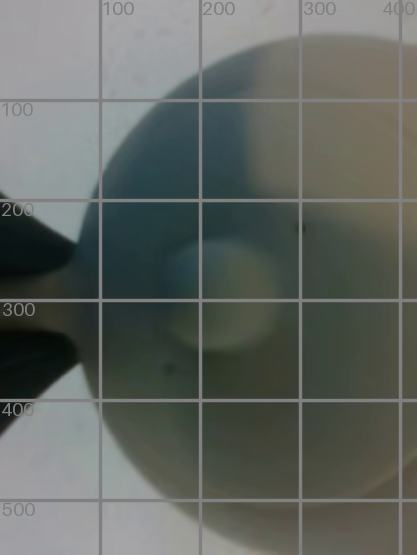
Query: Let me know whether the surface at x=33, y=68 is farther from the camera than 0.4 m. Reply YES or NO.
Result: NO.
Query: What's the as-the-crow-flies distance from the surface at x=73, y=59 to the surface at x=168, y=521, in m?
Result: 0.170
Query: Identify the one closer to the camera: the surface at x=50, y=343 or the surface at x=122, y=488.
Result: surface at x=50, y=343
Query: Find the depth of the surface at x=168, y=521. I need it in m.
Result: 0.168
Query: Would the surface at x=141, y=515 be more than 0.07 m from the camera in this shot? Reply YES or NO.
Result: YES.
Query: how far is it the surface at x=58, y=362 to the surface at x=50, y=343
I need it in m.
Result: 0.004
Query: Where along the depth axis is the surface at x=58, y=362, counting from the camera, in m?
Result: 0.095
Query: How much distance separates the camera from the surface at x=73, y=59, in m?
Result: 0.204
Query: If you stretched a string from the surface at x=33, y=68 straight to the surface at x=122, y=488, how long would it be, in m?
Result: 0.165
